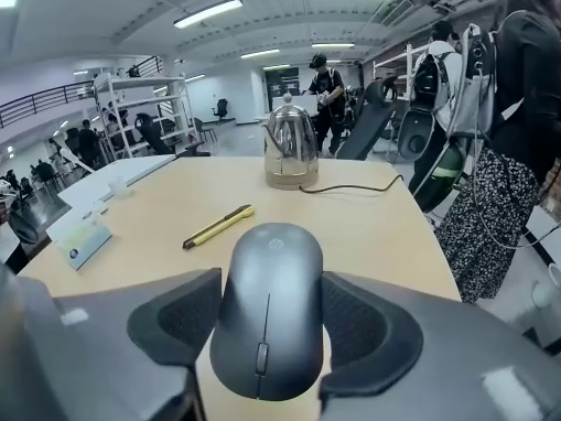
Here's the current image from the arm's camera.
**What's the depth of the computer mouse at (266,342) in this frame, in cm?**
6.8cm

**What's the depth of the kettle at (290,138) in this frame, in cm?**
39.8cm

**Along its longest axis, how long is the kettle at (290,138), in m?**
0.249m

